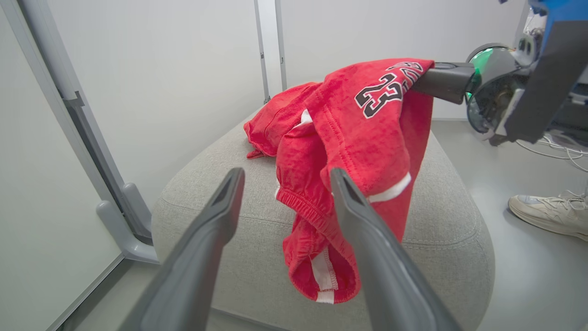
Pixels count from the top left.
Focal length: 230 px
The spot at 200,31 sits 855 millimetres from the camera.
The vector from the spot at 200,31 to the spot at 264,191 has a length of 808 millimetres.
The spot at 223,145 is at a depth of 518 millimetres.
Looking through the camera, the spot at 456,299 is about 259 millimetres away.
